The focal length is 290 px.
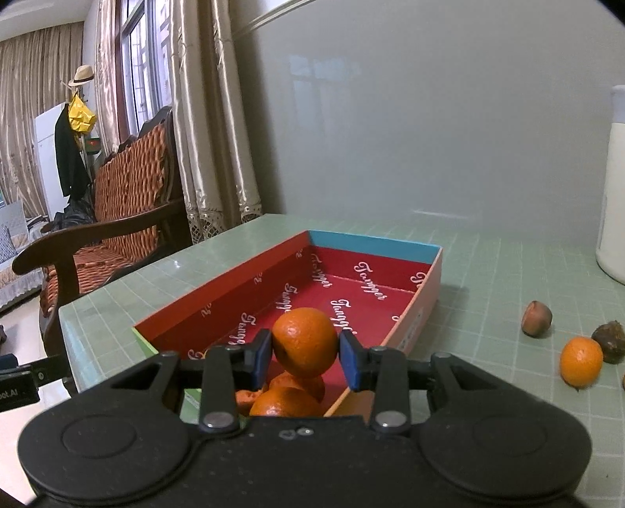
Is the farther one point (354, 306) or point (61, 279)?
point (61, 279)

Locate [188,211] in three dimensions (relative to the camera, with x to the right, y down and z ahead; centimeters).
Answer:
(-33.4, -11.8, 73.5)

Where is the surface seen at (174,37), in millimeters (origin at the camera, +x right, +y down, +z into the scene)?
(-371, -601, 570)

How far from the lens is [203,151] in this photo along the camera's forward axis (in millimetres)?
670

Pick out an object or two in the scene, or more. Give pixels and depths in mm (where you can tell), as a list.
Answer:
- dark wrinkled fruit [610,340]
- long red-lined box [376,290]: 313 mm
- orange mandarin [305,340]: 120 mm
- cream jug [616,188]
- brown fruit [536,318]: 191 mm

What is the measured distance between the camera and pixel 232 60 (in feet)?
1.99

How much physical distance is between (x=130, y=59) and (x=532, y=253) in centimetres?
234.1

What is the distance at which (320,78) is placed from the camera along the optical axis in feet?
1.84

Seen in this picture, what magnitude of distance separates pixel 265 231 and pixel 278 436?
1.786 feet

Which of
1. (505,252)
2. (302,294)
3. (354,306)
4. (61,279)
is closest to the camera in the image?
(354,306)

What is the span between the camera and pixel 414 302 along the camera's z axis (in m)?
0.19

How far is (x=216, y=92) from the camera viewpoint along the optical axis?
0.65m

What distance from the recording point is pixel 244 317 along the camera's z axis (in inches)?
11.20

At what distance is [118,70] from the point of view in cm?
136.8

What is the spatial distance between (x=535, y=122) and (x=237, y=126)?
0.65 metres

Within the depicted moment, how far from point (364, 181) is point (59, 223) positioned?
2002 mm

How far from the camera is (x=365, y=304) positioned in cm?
29.2

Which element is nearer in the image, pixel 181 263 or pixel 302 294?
pixel 302 294
